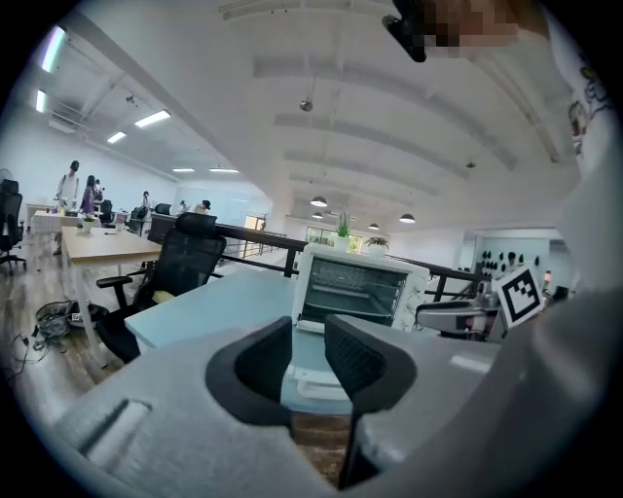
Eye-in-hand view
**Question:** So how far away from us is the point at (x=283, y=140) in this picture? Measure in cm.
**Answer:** Roughly 334.1 centimeters

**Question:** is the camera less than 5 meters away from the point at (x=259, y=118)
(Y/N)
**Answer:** Y

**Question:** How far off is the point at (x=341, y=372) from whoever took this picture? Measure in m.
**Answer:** Roughly 0.085 meters

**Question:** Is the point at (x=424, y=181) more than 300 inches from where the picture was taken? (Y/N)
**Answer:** N

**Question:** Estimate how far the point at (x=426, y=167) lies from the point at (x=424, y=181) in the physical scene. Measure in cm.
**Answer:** Roughly 65.8 centimeters

